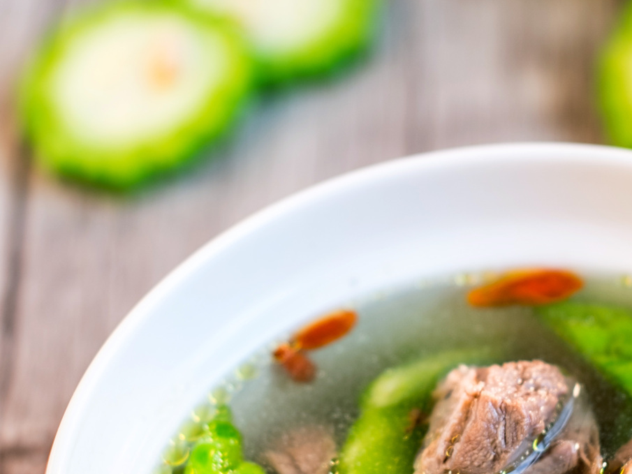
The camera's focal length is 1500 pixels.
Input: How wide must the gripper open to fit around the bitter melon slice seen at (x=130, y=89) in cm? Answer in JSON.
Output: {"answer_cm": 5.7}
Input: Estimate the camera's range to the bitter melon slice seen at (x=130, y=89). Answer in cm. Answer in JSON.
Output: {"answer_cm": 36.2}
